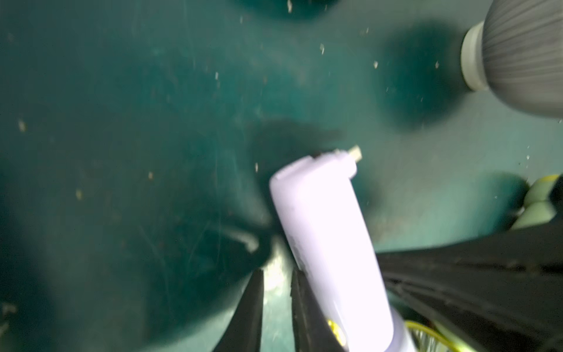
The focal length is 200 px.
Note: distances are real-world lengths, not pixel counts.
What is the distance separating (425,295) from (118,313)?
0.139m

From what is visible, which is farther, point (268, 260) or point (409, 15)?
point (409, 15)

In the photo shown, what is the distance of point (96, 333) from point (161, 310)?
2.3cm

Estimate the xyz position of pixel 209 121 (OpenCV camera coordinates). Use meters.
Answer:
(-0.031, -0.020, 0.089)

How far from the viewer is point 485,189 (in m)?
0.184

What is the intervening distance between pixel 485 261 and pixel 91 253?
0.165 meters

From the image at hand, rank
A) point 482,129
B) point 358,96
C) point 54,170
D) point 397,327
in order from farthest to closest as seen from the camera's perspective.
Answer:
point 482,129, point 358,96, point 397,327, point 54,170

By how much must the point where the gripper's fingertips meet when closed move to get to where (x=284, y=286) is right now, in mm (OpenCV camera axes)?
(3, 11, 15)

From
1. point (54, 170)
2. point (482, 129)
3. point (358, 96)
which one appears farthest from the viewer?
point (482, 129)

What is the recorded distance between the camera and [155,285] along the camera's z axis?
86 millimetres

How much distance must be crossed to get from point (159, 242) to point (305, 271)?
2.56 inches

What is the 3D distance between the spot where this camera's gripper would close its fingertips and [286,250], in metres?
0.017

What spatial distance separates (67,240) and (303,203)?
90 millimetres

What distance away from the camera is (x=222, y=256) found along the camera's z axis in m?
0.096

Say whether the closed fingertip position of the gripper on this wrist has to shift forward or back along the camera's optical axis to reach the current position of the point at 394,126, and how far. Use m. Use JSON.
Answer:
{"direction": "forward", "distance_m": 0.038}

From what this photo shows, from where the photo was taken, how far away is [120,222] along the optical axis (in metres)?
0.079

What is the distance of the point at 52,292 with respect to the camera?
2.88 inches

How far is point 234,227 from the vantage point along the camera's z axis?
9.7cm

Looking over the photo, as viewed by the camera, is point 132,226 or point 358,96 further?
point 358,96

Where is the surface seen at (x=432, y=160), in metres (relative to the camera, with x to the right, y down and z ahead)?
(0.118, -0.007, 0.151)

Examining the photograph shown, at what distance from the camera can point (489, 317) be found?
0.082m

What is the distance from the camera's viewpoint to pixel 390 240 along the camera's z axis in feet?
0.460

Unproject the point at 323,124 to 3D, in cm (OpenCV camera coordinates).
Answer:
(2.6, -2.4, 11.2)

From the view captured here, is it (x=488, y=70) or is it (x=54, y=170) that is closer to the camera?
(x=54, y=170)

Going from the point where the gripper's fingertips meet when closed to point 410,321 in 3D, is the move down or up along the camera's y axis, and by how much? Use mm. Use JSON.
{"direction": "down", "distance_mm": 62}

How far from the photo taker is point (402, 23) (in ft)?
0.424

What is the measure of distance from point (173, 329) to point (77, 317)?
1.42 inches
